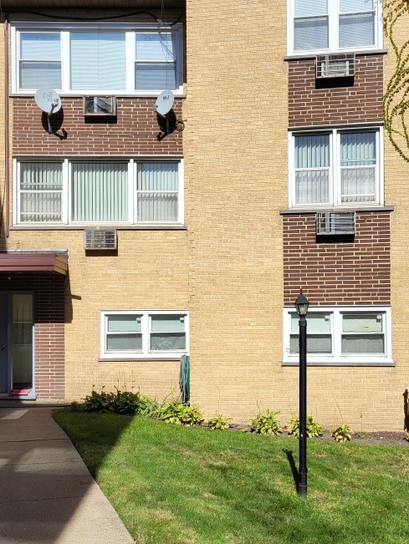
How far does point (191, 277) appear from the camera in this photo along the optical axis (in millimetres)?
10900

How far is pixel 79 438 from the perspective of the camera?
346 inches

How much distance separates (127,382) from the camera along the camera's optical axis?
1212cm

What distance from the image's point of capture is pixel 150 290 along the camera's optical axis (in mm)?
12332

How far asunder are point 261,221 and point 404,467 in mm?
4871

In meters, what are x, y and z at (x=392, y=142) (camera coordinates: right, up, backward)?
(3.34, 2.29, -10.76)

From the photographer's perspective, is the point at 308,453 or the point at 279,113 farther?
the point at 279,113

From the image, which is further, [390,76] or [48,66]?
[48,66]

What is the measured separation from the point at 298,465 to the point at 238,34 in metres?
7.75

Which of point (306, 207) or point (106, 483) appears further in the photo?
point (306, 207)

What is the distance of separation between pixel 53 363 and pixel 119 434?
12.3ft

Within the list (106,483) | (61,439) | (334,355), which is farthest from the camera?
(334,355)

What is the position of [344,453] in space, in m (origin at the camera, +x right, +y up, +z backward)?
(2.12, -2.75, -8.91)

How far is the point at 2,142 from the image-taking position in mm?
12761

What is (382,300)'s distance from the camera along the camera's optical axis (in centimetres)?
1057

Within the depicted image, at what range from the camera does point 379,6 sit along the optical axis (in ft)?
36.3

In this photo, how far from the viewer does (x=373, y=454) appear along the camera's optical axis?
29.5 feet

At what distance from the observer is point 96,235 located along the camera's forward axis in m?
12.3

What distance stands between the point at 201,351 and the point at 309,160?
13.3ft

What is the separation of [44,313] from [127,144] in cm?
392

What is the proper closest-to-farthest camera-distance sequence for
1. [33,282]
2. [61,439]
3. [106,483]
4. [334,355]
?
[106,483] → [61,439] → [334,355] → [33,282]

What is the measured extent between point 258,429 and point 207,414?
106cm

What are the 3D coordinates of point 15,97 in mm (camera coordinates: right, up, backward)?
(-3968, 3654, -12847)
